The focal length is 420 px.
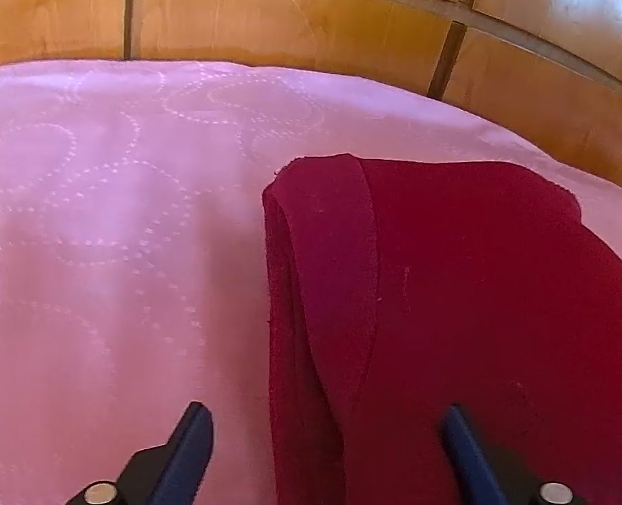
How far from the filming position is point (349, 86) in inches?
17.95

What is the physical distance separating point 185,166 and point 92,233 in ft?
0.286

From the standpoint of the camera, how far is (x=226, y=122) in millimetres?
342

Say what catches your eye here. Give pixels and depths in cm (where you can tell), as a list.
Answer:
- pink bedspread (20, 258): 19.7 cm
- red garment (468, 327)

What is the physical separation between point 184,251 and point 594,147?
0.605 metres

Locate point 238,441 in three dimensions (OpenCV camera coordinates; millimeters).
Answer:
(-28, 72, 150)

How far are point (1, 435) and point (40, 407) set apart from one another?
2.2 cm

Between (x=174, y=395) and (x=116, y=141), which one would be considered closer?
(x=174, y=395)

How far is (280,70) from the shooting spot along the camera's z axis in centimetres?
45.3

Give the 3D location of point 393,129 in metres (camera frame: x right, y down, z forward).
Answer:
(0.080, -0.123, 0.405)

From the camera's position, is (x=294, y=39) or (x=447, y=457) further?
(x=294, y=39)

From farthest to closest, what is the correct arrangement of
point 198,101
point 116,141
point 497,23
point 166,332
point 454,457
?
point 497,23 → point 198,101 → point 116,141 → point 166,332 → point 454,457

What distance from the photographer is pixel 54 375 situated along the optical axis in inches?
6.06

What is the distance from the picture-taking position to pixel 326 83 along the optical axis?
44.9cm

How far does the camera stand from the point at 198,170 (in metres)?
0.283

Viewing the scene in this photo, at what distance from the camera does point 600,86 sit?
0.467 meters

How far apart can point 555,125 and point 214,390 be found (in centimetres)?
57.3

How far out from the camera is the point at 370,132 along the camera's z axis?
1.272ft
